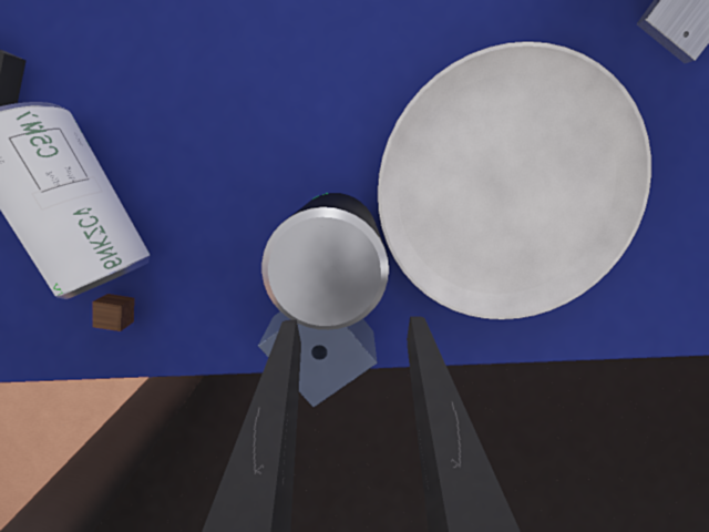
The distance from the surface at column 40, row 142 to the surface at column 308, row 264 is 0.197 meters.
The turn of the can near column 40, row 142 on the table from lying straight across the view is 67°.
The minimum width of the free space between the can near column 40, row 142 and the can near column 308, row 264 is 0.107 meters.
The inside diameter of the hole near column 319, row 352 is 0.012 meters.
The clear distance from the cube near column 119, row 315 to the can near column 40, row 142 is 0.011 meters.
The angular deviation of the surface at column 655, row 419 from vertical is 0°.
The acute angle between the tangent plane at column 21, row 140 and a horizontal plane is 32°.
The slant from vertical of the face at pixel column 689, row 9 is 90°.
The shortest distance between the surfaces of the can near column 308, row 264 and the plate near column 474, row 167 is 0.004 meters.
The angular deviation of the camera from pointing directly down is 14°.
